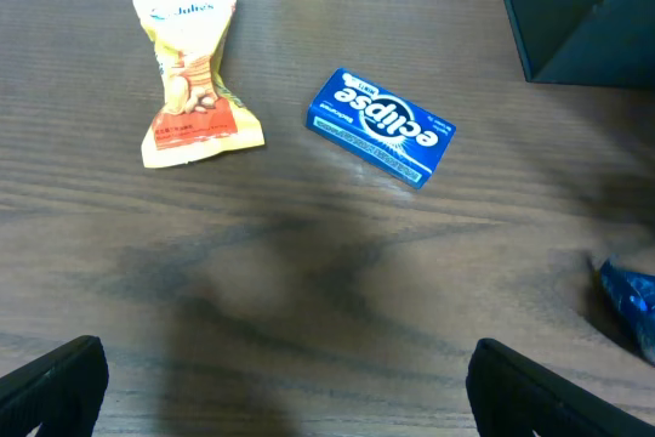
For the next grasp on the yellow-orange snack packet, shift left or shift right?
left
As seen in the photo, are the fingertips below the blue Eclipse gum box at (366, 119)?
yes
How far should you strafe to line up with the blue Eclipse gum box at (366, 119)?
right by 4.5 centimetres
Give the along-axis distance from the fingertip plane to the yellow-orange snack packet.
approx. 14.1 centimetres
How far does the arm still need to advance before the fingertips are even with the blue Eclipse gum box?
approx. 14.7 centimetres
